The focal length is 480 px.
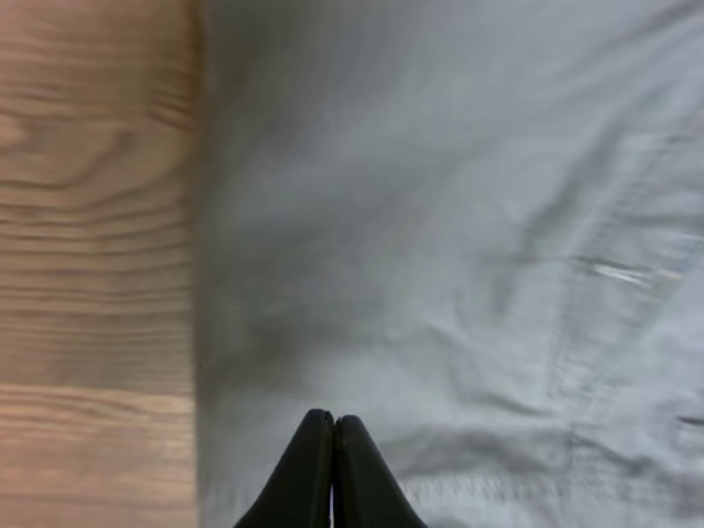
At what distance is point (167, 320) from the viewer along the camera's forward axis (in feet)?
0.705

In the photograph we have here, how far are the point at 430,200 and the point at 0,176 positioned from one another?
176 millimetres

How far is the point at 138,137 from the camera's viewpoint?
0.184 m

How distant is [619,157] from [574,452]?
0.156m

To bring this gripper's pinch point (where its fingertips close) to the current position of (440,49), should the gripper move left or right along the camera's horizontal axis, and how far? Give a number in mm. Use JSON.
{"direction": "right", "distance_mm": 37}

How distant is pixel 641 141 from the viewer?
0.640 feet

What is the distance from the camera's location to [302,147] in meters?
0.189

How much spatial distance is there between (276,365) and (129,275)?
0.079 metres

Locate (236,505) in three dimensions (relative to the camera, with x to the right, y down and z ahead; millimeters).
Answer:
(-64, 134, 260)

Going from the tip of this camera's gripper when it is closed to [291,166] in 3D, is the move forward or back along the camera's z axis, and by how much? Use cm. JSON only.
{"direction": "forward", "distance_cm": 9.6}

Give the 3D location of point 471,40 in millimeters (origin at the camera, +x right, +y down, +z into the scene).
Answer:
(44, -83, 177)

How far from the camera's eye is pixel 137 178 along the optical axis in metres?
0.190

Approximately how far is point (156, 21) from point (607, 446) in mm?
291

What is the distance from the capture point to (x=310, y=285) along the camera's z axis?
21.2 cm

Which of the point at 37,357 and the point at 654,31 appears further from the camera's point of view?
the point at 37,357

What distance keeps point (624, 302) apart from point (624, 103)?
90 millimetres

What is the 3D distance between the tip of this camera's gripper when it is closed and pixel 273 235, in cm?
12.0

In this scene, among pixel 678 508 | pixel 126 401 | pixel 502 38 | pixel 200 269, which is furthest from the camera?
pixel 678 508

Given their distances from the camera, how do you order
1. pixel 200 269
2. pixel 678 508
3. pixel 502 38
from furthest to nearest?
pixel 678 508
pixel 200 269
pixel 502 38

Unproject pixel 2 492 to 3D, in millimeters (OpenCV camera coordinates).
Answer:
(-190, 124, 249)

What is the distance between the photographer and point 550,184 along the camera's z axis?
0.200 meters

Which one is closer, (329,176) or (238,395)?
(329,176)

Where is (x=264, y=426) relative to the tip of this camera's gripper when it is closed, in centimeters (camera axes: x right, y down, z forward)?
(-4.1, 4.8, 14.5)

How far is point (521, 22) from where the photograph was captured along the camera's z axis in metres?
0.176

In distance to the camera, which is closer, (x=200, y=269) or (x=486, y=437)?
(x=200, y=269)

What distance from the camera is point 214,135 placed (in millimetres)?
185

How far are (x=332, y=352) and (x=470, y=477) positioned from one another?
0.110 meters
